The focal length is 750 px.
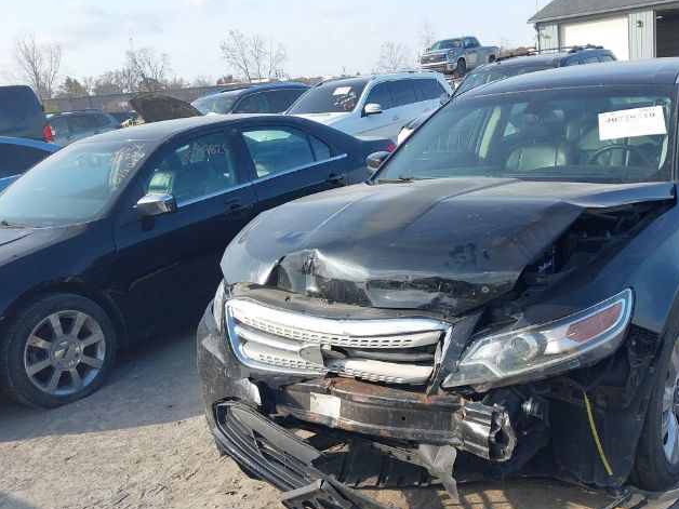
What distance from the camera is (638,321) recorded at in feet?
8.61

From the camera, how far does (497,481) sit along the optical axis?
2.56 meters

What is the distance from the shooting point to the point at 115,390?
501 centimetres

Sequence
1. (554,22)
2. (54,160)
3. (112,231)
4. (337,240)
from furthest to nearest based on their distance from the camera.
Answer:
(554,22), (54,160), (112,231), (337,240)

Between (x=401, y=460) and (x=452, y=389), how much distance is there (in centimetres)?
38

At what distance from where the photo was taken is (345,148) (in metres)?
7.00

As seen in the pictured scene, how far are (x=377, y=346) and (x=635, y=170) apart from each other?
1733mm

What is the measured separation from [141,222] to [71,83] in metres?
51.3

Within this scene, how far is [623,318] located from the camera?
2586 millimetres

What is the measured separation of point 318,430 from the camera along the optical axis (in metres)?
2.91

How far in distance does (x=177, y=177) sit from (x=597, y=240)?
3570 mm

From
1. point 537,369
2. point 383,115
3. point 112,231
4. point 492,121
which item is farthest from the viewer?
point 383,115

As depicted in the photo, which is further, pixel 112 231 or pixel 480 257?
pixel 112 231

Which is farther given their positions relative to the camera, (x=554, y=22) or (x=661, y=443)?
(x=554, y=22)

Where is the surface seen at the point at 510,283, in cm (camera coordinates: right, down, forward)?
(60, 10, 257)

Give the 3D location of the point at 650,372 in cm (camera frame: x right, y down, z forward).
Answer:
(111, 42, 260)

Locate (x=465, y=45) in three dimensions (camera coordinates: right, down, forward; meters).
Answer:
(5.83, -9.64, 34.46)

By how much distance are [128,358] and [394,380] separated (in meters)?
3.42

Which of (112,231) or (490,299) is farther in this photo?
(112,231)

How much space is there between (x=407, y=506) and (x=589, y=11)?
3135cm

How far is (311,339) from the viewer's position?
9.33 feet

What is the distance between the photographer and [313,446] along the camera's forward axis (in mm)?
2803

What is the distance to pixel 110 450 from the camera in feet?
13.7
